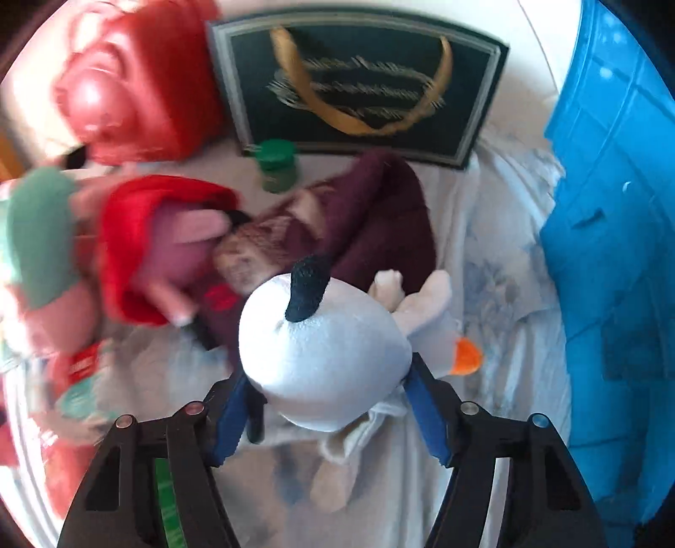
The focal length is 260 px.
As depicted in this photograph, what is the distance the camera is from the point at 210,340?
16.8 centimetres

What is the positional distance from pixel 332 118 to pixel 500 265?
0.749ft

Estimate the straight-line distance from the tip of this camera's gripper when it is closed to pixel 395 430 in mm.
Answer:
81

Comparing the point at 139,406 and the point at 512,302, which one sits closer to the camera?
the point at 139,406

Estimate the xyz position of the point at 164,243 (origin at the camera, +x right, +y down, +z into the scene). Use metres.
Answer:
(-0.110, -0.029, 0.143)

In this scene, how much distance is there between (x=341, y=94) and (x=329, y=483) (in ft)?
1.073

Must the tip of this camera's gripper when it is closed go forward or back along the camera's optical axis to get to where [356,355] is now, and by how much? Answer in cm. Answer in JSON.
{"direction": "back", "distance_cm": 4.1}

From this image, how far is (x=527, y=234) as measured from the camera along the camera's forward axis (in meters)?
0.247

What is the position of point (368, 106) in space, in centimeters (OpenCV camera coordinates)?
(3.4, -17.8, 20.9)

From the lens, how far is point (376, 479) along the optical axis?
0.469ft

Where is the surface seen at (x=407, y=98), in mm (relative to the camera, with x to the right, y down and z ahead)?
(72, -182, 194)

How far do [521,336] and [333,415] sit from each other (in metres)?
0.205

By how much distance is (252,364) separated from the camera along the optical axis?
0.091 m

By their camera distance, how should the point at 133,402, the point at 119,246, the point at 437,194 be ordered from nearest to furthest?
the point at 119,246, the point at 133,402, the point at 437,194

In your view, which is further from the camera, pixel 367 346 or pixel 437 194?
pixel 437 194

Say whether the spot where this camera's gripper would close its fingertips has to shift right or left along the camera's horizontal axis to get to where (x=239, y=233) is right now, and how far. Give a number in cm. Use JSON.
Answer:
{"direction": "left", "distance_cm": 6.6}

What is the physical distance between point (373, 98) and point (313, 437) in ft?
0.972

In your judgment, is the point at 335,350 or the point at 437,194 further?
the point at 437,194

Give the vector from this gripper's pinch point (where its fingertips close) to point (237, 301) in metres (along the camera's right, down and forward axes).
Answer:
(-0.062, -0.028, 0.029)

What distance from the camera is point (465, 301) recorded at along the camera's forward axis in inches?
8.27

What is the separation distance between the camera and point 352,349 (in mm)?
88

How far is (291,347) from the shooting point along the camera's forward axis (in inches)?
3.41

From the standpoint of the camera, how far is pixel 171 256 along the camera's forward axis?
149 millimetres

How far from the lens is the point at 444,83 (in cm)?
17.2

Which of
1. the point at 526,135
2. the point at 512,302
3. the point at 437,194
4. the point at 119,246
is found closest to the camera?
the point at 119,246

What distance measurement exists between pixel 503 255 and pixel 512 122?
1.182ft

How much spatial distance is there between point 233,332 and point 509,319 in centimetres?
23.5
